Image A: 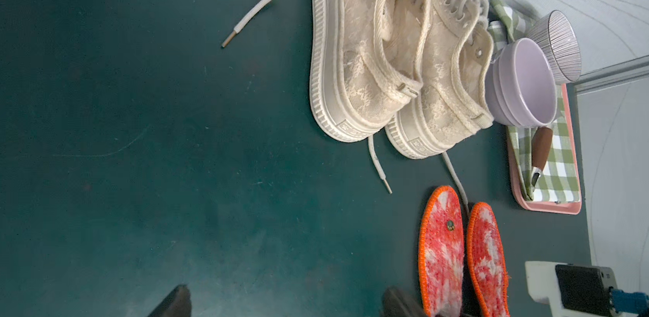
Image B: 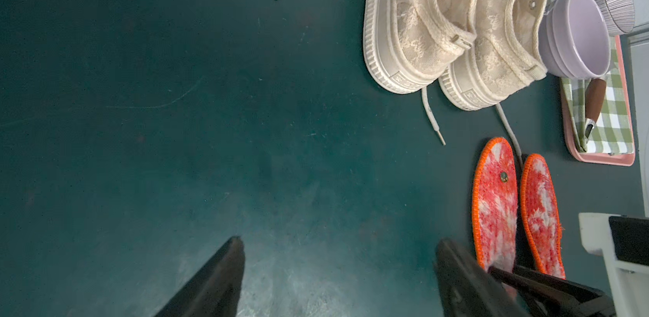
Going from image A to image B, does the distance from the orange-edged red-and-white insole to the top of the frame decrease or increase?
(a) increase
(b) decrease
b
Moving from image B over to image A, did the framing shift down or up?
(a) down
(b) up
b
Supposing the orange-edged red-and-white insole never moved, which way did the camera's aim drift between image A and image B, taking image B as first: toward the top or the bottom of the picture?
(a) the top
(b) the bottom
a
